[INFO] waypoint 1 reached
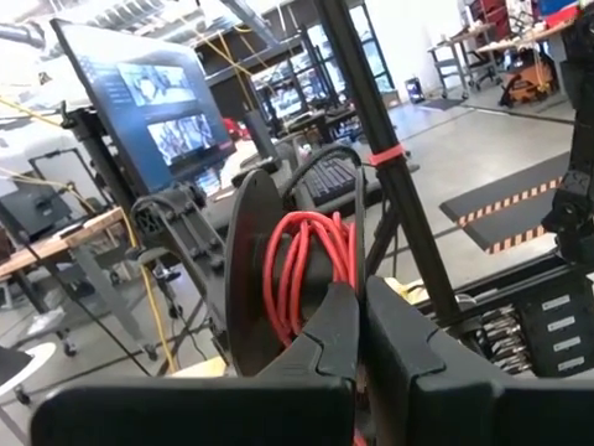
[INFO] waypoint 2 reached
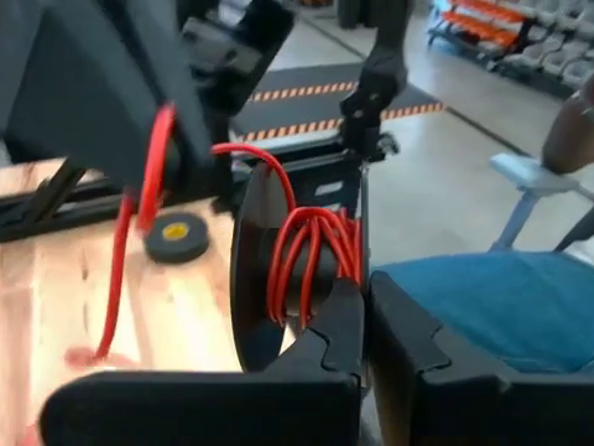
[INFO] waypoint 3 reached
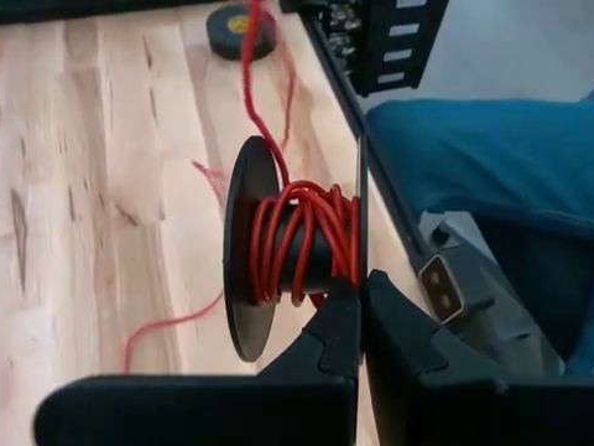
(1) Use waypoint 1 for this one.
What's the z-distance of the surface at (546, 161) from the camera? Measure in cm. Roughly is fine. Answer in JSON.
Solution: {"value_cm": 284}
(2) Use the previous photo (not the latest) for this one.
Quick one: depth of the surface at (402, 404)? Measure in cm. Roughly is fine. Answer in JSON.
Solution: {"value_cm": 7}
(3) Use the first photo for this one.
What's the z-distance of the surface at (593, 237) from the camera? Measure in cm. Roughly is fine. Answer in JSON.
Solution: {"value_cm": 61}
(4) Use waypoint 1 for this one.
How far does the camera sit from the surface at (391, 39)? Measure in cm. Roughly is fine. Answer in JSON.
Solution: {"value_cm": 550}
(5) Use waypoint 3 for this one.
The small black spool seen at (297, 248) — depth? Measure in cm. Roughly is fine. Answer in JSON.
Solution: {"value_cm": 12}
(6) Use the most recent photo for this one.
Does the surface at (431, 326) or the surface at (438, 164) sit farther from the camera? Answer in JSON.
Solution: {"value": "surface at (438, 164)"}
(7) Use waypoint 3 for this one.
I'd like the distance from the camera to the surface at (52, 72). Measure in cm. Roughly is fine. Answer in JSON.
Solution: {"value_cm": 43}
